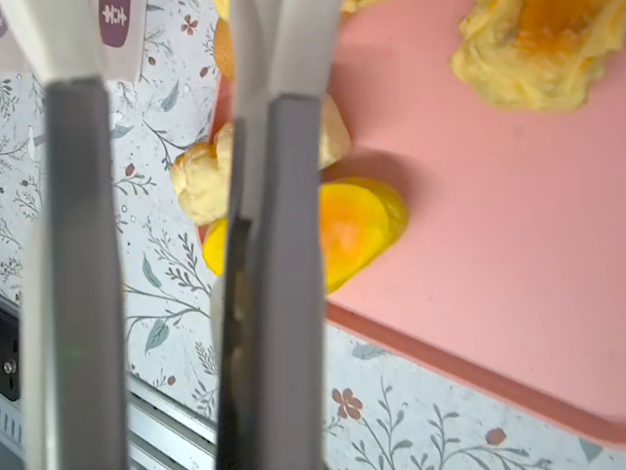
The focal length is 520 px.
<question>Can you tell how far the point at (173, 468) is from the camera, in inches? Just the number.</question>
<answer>16.8</answer>
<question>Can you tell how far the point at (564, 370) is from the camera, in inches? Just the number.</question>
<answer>12.5</answer>
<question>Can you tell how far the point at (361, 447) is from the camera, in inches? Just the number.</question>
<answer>14.5</answer>
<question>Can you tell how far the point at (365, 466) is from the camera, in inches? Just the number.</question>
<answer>14.5</answer>
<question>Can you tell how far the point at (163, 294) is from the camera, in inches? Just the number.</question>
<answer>16.0</answer>
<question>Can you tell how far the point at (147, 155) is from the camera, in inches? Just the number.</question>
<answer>15.4</answer>
